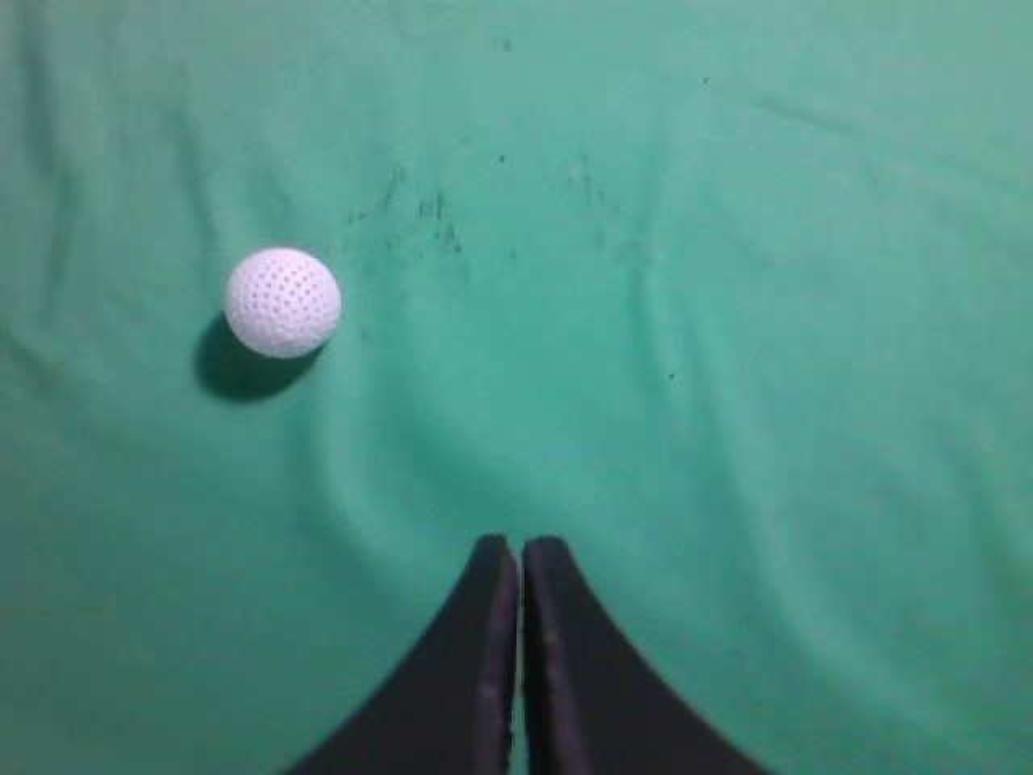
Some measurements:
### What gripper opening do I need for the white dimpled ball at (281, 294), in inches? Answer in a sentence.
The width of the white dimpled ball at (281, 294) is 1.6 inches.

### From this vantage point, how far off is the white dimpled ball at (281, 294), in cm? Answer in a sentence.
The white dimpled ball at (281, 294) has a depth from the camera of 27.6 centimeters.

